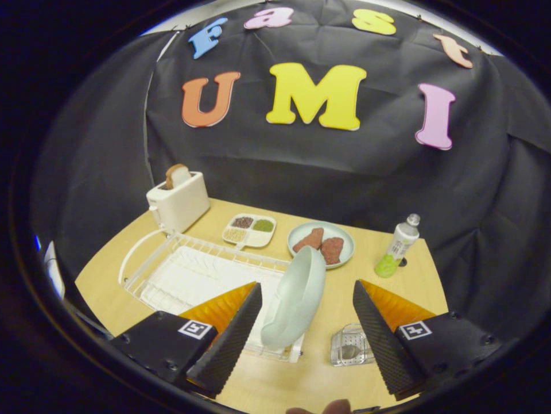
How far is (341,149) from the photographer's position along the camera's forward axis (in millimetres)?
615

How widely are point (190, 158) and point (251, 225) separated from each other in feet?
1.756

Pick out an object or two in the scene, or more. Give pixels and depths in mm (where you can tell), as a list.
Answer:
- dish rack (191, 276): 417 mm
- pale plate (294, 296)

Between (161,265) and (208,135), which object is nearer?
(161,265)

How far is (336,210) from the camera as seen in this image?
753 millimetres

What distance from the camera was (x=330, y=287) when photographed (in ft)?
1.314

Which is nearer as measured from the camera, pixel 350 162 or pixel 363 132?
pixel 363 132

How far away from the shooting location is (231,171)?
813mm

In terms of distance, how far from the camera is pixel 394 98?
0.437 meters

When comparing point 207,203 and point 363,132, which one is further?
point 207,203

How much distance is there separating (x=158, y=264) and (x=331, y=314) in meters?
0.492

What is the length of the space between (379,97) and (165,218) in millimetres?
845

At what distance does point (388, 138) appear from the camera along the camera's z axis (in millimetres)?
528

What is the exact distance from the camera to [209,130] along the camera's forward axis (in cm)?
72.6

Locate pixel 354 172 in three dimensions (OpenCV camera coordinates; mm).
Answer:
(293, -154, 643)

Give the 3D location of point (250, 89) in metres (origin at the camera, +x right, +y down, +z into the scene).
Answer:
(-0.128, -0.528, 0.584)

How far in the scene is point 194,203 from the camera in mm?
622

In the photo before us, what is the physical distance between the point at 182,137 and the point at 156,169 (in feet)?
1.052
